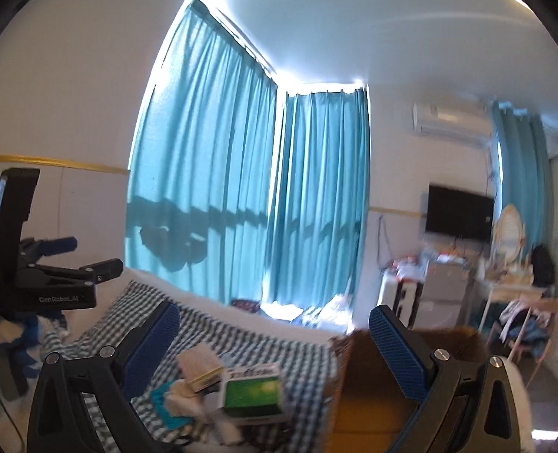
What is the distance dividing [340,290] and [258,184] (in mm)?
1312

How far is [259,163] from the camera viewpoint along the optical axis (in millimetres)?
2103

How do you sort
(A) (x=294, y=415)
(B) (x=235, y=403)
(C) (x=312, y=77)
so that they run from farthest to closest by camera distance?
(C) (x=312, y=77), (A) (x=294, y=415), (B) (x=235, y=403)

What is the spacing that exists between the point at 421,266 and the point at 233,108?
76.62 inches

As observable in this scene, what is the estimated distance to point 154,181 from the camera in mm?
1053

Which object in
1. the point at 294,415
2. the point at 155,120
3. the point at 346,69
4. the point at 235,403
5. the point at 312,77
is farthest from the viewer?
the point at 312,77

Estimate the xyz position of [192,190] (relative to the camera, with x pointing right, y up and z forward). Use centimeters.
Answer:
(-50.7, 21.8, 126.8)

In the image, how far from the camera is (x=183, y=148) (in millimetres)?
1176

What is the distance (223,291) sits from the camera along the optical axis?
1627 mm

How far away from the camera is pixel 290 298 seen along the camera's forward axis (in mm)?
2393

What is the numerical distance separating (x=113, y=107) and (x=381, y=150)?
6.969 ft

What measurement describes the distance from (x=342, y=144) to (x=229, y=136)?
1.181m

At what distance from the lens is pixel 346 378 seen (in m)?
0.319

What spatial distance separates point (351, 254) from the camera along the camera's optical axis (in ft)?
7.025

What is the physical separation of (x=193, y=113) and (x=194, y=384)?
1.369 m

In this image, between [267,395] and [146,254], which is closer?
[267,395]

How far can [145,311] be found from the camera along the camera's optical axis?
1.710 feet

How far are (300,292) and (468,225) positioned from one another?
6.056 feet

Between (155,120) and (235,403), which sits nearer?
(235,403)

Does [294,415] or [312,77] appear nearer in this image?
[294,415]

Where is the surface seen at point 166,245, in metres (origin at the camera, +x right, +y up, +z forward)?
(-0.631, -0.104, 1.173)

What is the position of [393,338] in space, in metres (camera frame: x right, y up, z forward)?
(0.053, -0.051, 0.087)

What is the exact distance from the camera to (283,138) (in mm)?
2351
